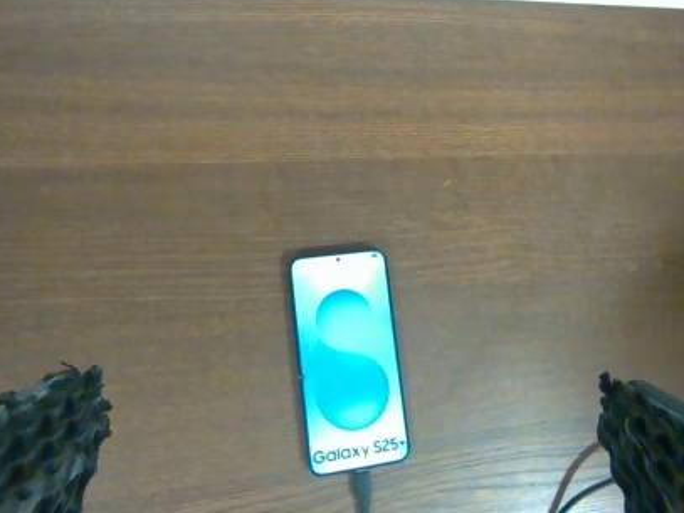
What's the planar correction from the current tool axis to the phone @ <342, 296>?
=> Left 1.7 centimetres; down 16.8 centimetres
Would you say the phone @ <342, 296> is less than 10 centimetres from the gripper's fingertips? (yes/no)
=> No
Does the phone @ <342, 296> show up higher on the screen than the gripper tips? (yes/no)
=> Yes
